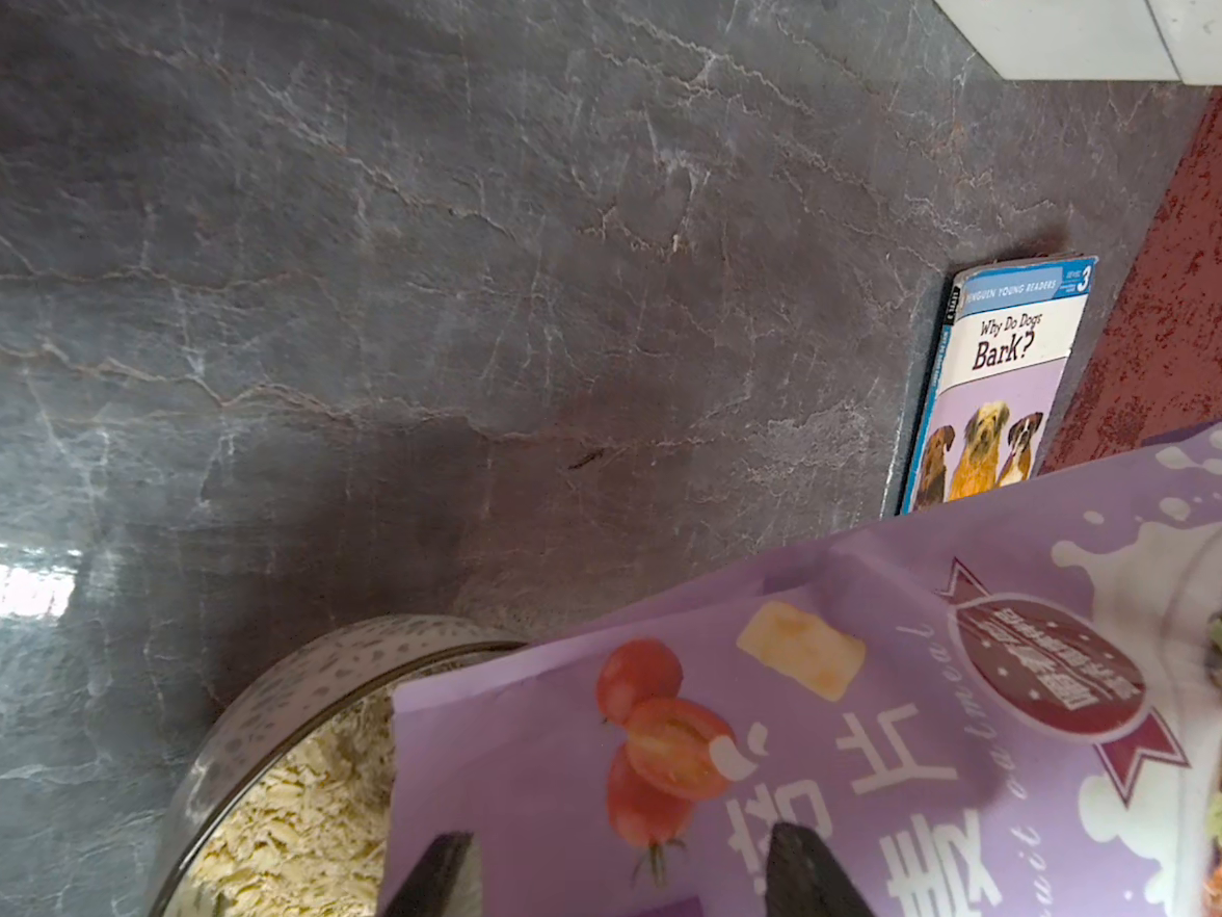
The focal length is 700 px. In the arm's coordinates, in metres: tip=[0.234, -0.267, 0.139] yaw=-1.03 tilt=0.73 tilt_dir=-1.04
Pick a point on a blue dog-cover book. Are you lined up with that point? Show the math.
Blue dog-cover book: pixel (1000, 378)
Where the gripper would land if lowered straight down: (291, 498)
Gap right in the image ≈ 0.411 m
Gap up in the image ≈ -0.069 m (measured parallel to the ground, though from here the point appears above the landing spot)
Image right, in the arm's axes = (cos(yaw), sin(yaw)) = (cos(-1.03), sin(-1.03)) = (0.515, -0.857)
Image up, in the arm's axes = (-sin(yaw), cos(yaw)) = (0.857, 0.515)
Move = gap right × image right + gap up × image up = 0.411 × (0.515, -0.857) + (-0.069) × (0.857, 0.515) = (0.153, -0.388) m
New position = tip + move = (0.234, -0.267) + (0.153, -0.388) = (0.387, -0.655) m
Distance to move = √(0.153² + (-0.388)²) = 0.417 m
Lined up (within 0.02 m)? 0.417 ≥ 0.02, so no
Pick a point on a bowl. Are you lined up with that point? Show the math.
Bowl: pixel (282, 703)
Where the gripper would land if lowered straight down: (291, 498)
Gap right in the image ≈ -0.022 m
Gap up in the image ≈ -0.019 m
Image right, in the arm's axes = (cos(yaw), sin(yaw)) = (cos(-1.03), sin(-1.03)) = (0.515, -0.857)
Image up, in the arm's axes = (-sin(yaw), cos(yaw)) = (0.857, 0.515)
Move = gap right × image right + gap up × image up = -0.022 × (0.515, -0.857) + (-0.019) × (0.857, 0.515) = (-0.028, 0.009) m
New position = tip + move = (0.234, -0.267) + (-0.028, 0.009) = (0.206, -0.258) m
Distance to move = √((-0.028)² + 0.009²) = 0.029 m
Lined up (within 0.02 m)? 0.029 ≥ 0.02, so no
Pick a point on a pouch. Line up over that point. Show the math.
Pouch: pixel (930, 766)
Where the gripper would land if lowered straight down: (291, 498)
Gap right in the image ≈ 0.060 m
Gap up in the image ≈ -0.015 m
Image right, in the arm's axes = (cos(yaw), sin(yaw)) = (cos(-1.03), sin(-1.03)) = (0.515, -0.857)
Image up, in the arm's axes = (-sin(yaw), cos(yaw)) = (0.857, 0.515)
Move = gap right × image right + gap up × image up = 0.060 × (0.515, -0.857) + (-0.015) × (0.857, 0.515) = (0.018, -0.059) m
New position = tip + move = (0.234, -0.267) + (0.018, -0.059) = (0.252, -0.326) m
Distance to move = √(0.018² + (-0.059)²) = 0.062 m
Lined up before the move (within 0.02 m)? 0.062 ≥ 0.02, so no
